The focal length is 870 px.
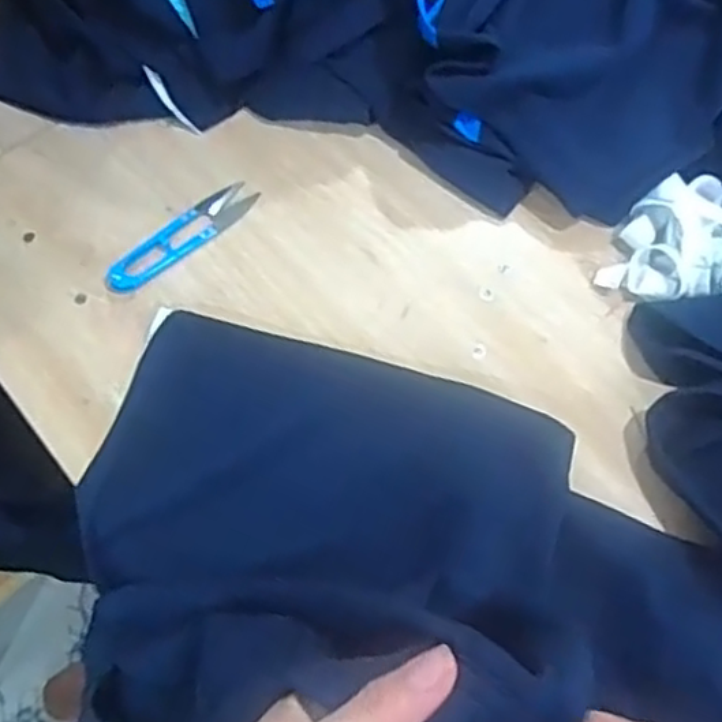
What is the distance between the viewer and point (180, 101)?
649 millimetres

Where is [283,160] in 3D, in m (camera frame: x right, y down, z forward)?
(-0.057, -0.148, 0.637)

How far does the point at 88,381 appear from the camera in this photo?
0.550 meters

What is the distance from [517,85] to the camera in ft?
1.940

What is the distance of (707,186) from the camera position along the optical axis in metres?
0.593

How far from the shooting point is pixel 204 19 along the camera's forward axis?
615 mm

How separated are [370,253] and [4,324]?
246mm

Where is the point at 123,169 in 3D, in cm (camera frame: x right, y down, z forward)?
(-17.2, -13.9, 62.8)

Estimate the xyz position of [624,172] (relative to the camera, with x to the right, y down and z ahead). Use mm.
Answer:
(185, -132, 599)

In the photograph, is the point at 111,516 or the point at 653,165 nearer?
the point at 111,516

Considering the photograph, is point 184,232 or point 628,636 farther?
point 184,232

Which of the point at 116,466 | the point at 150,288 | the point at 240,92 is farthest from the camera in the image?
the point at 240,92

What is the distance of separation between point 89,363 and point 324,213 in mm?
191

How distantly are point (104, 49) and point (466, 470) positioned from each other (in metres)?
0.413

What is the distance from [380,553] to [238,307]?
19.4cm

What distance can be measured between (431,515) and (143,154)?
340 millimetres

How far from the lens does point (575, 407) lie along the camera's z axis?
550 millimetres

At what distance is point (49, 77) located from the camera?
67.1cm

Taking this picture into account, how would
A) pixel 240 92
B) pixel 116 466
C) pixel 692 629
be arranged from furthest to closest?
pixel 240 92, pixel 116 466, pixel 692 629

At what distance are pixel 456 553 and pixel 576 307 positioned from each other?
0.642 feet

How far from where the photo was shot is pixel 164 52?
2.083 ft

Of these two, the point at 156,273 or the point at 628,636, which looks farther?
the point at 156,273

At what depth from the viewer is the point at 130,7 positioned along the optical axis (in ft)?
2.030
